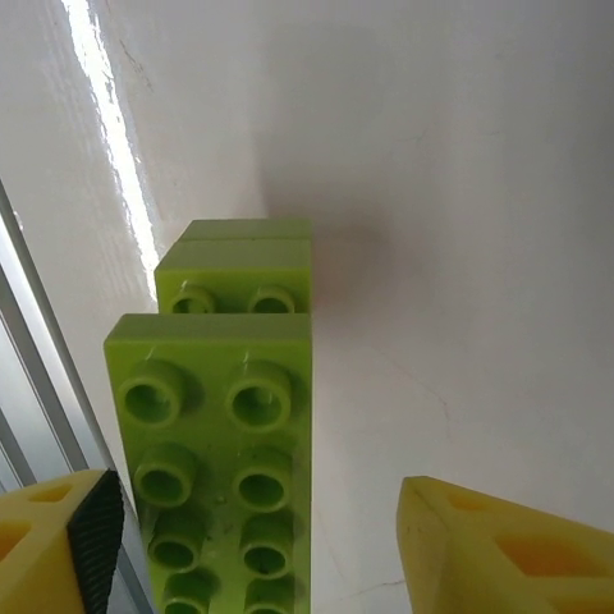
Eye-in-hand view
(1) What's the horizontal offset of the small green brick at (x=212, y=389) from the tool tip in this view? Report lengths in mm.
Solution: The lateral shift required before the jaws line up with the small green brick at (x=212, y=389) is 6 mm to the left.
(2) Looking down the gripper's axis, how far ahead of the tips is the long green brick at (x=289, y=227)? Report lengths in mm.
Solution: Depth-wise, along the approach, the long green brick at (x=289, y=227) lies in front of the fingers by 41 mm.
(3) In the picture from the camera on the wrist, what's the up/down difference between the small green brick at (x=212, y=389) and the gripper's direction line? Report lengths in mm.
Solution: Viewed through the wrist-mounted camera, the small green brick at (x=212, y=389) is displaced vertically from the gripper's boresight by 27 mm up.
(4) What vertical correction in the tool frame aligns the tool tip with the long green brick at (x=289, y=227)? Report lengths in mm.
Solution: In the eye-in-hand camera, the up/down gap between the gripper's aim and the long green brick at (x=289, y=227) is 37 mm up.
